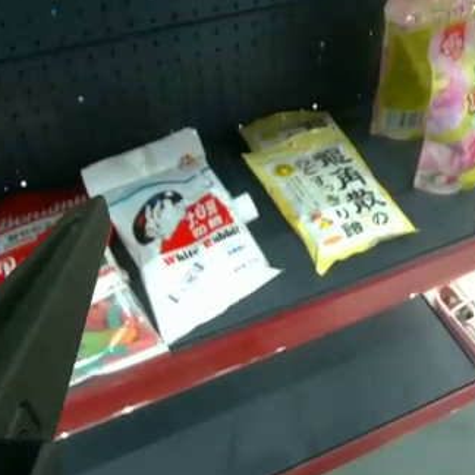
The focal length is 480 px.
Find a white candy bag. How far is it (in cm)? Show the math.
Pixel: (189, 242)
Edges: (130, 254), (229, 196)
Apparent size = √((229 - 130)² + (254 - 196)²) = 115 px
Physical size ≈ 12.3 cm
Distance from the camera = focal length × physical size / apparent size = 480 × 12.3 / 115 = 51.3 cm
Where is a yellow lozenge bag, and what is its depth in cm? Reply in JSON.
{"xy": [339, 208], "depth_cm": 54.7}
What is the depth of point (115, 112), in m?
0.578
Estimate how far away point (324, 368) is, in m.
0.855
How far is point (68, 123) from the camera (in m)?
0.563
